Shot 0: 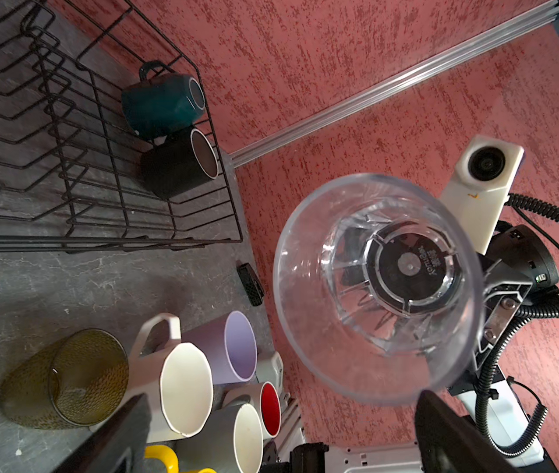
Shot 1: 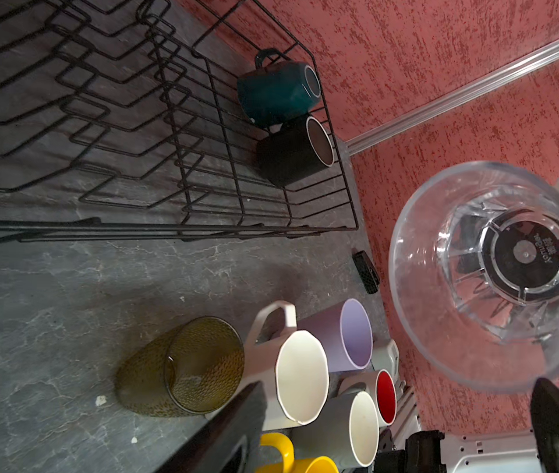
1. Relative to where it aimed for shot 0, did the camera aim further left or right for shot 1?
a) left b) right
a
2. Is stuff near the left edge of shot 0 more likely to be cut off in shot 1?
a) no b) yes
a
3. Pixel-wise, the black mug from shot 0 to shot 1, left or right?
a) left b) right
b
